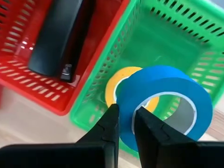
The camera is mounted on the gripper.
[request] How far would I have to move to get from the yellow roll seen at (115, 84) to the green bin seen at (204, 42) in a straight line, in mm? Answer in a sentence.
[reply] The yellow roll seen at (115, 84) and the green bin seen at (204, 42) sit about 114 mm from each other.
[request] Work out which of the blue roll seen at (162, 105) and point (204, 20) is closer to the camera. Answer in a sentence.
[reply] Of the blue roll seen at (162, 105) and point (204, 20), nearest the camera position is point (204, 20).
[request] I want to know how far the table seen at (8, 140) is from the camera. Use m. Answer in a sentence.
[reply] The camera is separated from the table seen at (8, 140) by 0.205 m.
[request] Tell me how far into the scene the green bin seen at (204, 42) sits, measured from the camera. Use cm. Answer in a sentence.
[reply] From where the picture was taken, the green bin seen at (204, 42) is about 17.5 cm away.
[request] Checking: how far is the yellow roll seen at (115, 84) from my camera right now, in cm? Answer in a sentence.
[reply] The estimated depth of the yellow roll seen at (115, 84) from the camera is 18.0 cm.
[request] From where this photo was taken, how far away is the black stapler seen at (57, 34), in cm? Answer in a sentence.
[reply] The camera sees the black stapler seen at (57, 34) at a depth of 13.8 cm.
